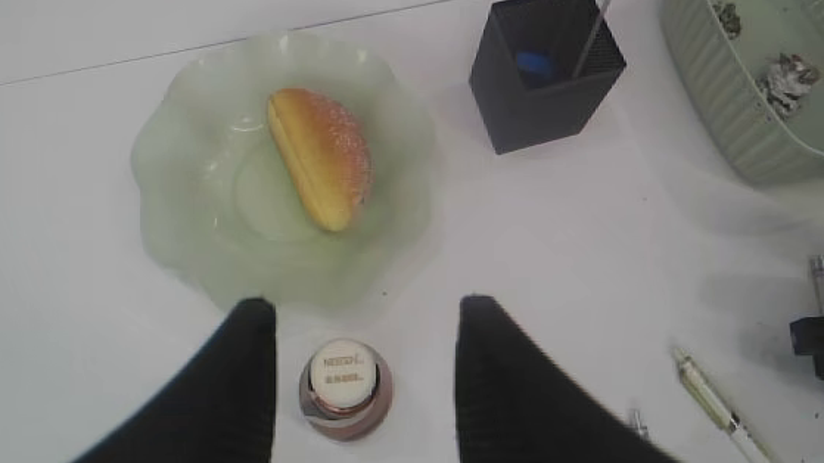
<question>whats the distance to the coffee bottle at pixel (345, 382) from the gripper fingers
I need it in millimeters. Just the number.</question>
<answer>241</answer>
<question>how far sideways is the plate at pixel (177, 185) from the tool tip
I need it in millimeters. Just the number. Count right as positive.</question>
<answer>-133</answer>
<question>If the end effector travels 900 millimetres straight along where it's pointed, does it stop short of the plate at pixel (177, 185)? Yes or no?</question>
<answer>no</answer>
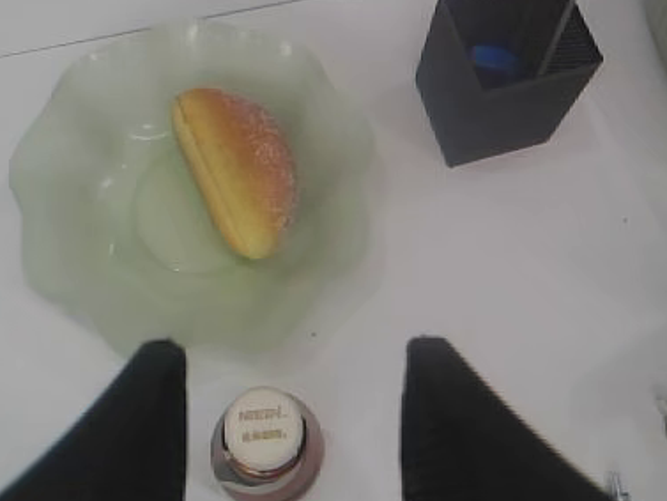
<question>whats the distance to the plate at pixel (66, 202) from the gripper fingers
I need it in millimeters. Just the number.</question>
<answer>430</answer>
<question>how far sideways is the coffee bottle at pixel (266, 447) from the tool tip
I need it in millimeters. Just the number. Count right as positive.</question>
<answer>-9</answer>
<question>If the end effector travels 500 millimetres straight along where it's pointed, does it stop short of the coffee bottle at pixel (266, 447)? Yes or no?</question>
<answer>no</answer>
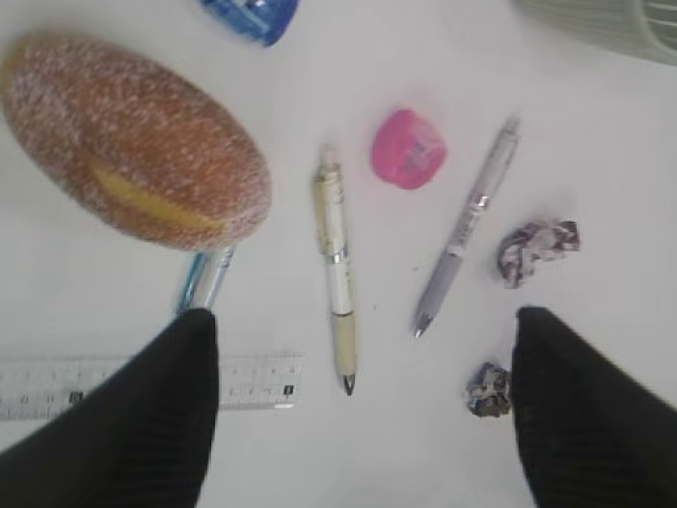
<question>whats the distance to the bread at pixel (135, 141) from the gripper fingers
I need it in millimeters. Just the number.</question>
<answer>136</answer>
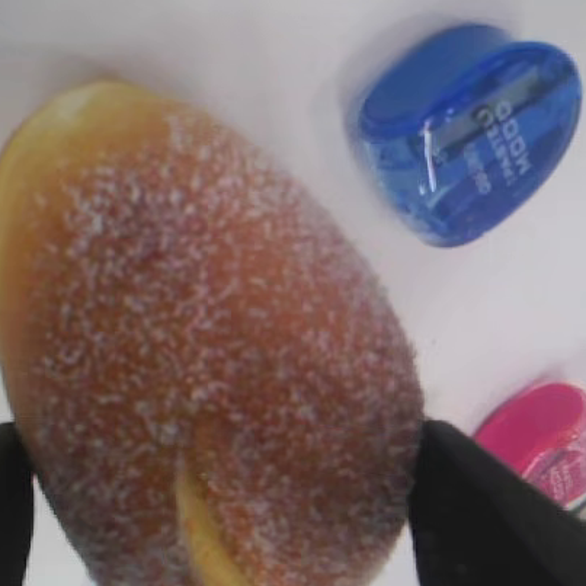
<question>whats the distance to the bread roll at pixel (201, 396) from the gripper fingers
I need it in millimeters. Just the number.</question>
<answer>31</answer>
